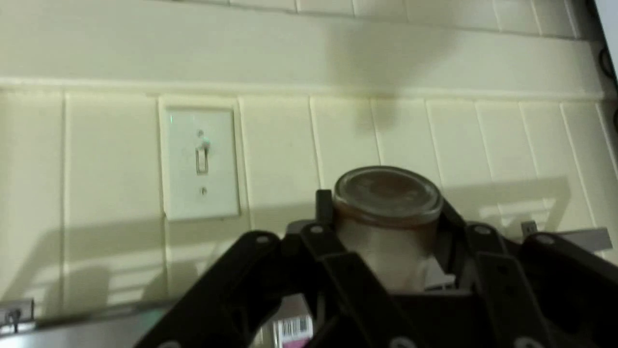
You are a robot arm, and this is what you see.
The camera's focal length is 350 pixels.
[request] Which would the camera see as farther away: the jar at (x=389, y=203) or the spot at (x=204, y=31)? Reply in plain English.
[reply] In this photo, of the jar at (x=389, y=203) and the spot at (x=204, y=31), the more distant one is the spot at (x=204, y=31).
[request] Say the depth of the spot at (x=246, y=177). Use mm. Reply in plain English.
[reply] In this image, the depth of the spot at (x=246, y=177) is roughly 391 mm.
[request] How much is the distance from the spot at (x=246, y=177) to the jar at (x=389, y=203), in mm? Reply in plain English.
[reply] Between the spot at (x=246, y=177) and the jar at (x=389, y=203), the distance is 266 mm.
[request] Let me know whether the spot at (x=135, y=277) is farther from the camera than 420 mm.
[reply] no
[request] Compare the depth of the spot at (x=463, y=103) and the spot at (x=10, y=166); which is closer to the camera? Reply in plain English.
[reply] The spot at (x=463, y=103) and the spot at (x=10, y=166) differ in depth, and the closer of them is the spot at (x=10, y=166).
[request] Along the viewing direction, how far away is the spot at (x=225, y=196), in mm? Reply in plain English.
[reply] From where the picture was taken, the spot at (x=225, y=196) is about 378 mm away.
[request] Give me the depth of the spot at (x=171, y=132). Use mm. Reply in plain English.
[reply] In this image, the depth of the spot at (x=171, y=132) is roughly 375 mm.
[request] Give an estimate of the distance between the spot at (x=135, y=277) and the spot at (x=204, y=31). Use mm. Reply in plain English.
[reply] The real-world distance between the spot at (x=135, y=277) and the spot at (x=204, y=31) is approximately 268 mm.
